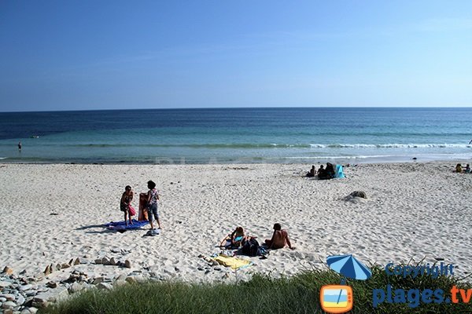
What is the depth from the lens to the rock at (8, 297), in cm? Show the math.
Opposite edges: (0, 296), (15, 297)
Physical span parallel to the image plane ≈ 22.2 cm
Span in pixels = √((15 − 0)² + (297 − 296)²) = 15 px
Focal length ≈ 360 px
Distance from the camera = focal length × physical span / span in pixels = 360 × 22.2 / 15 = 532.8 cm
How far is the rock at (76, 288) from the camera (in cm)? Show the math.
Opposite edges: (68, 291), (83, 285)
Physical span parallel to the image plane ≈ 25.6 cm
Span in pixels = √((83 − 68)² + (291 − 285)²) = 16 px
Distance from the camera = focal length × physical span / span in pixels = 360 × 25.6 / 16 = 576.0 cm
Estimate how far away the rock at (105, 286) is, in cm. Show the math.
Opposite edges: (96, 285), (112, 287)
Physical span parallel to the image plane ≈ 25.9 cm
Span in pixels = √((112 − 96)² + (287 − 285)²) = 16 px
Distance from the camera = focal length × physical span / span in pixels = 360 × 25.9 / 16 = 582.8 cm
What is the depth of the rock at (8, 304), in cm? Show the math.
Opposite edges: (1, 304), (16, 304)
Physical span parallel to the image plane ≈ 20.5 cm
Span in pixels = 16 − 1 = 15 px
Distance from the camera = focal length × physical span / span in pixels = 360 × 20.5 / 15 = 492.0 cm
